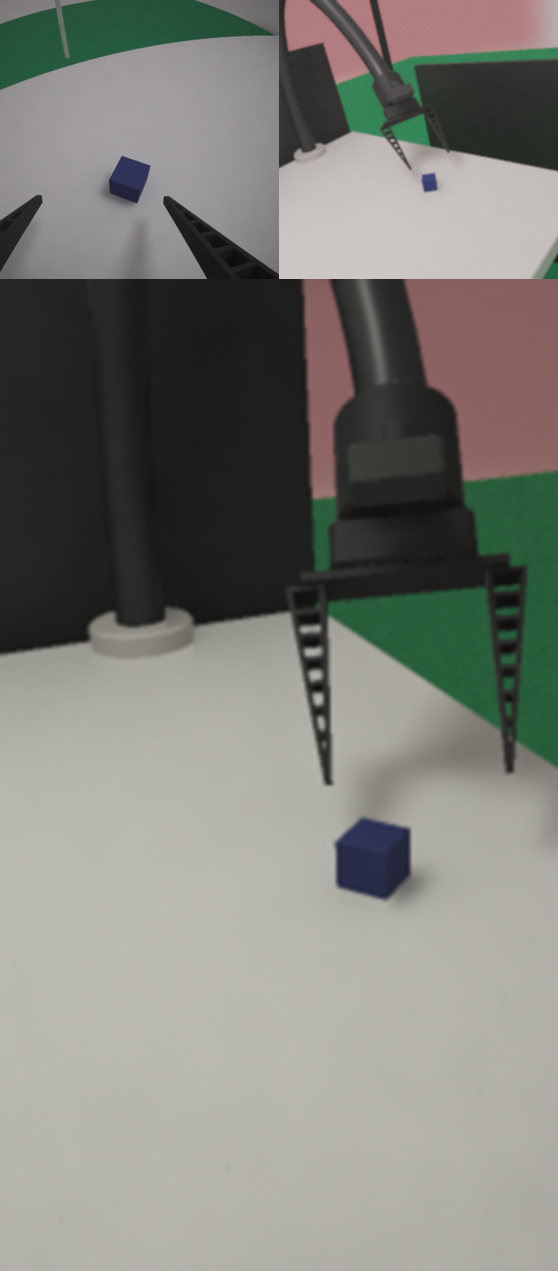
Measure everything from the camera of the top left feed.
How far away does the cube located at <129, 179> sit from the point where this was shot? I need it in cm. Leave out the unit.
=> 16.0
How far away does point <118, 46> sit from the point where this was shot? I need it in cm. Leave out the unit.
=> 181.7
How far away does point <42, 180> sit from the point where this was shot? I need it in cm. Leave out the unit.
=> 17.9
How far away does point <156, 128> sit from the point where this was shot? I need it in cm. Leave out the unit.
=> 23.8
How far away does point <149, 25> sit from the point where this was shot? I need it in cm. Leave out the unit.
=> 237.0
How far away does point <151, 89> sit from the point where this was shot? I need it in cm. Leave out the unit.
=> 28.9
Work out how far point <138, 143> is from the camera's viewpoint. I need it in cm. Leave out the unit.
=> 22.0
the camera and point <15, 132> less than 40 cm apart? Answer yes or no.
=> Yes.
